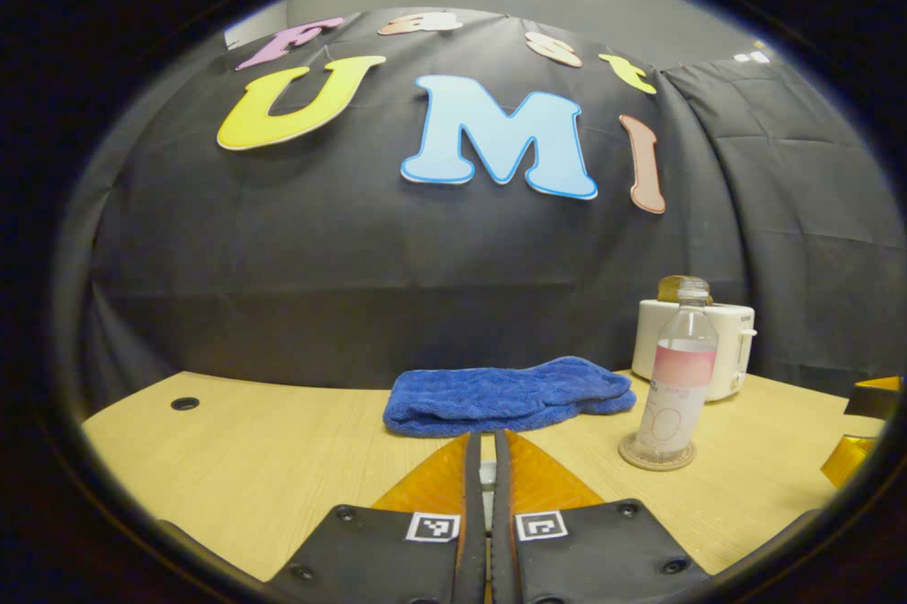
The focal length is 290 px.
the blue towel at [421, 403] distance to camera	33.8 cm
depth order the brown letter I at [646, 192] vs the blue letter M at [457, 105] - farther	the brown letter I
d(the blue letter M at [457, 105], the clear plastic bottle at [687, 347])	59.3 cm
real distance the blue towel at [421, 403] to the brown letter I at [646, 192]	69.7 cm
